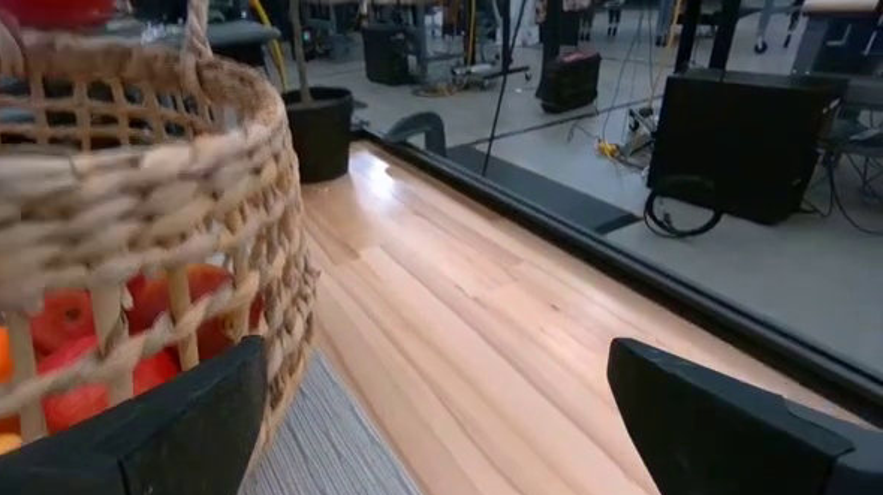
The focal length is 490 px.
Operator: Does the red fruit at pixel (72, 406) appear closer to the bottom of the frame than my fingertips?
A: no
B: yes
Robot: B
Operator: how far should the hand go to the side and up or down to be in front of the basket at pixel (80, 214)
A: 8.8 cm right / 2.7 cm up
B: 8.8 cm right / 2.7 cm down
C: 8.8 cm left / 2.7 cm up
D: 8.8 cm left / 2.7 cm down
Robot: C
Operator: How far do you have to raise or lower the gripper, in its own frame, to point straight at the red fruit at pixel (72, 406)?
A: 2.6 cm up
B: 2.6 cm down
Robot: B
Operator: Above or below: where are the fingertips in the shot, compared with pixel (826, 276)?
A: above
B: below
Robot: B
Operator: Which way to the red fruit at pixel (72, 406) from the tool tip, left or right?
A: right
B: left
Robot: B
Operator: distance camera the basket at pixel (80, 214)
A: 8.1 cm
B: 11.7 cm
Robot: B
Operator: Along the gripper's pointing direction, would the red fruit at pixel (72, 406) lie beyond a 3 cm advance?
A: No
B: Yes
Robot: A
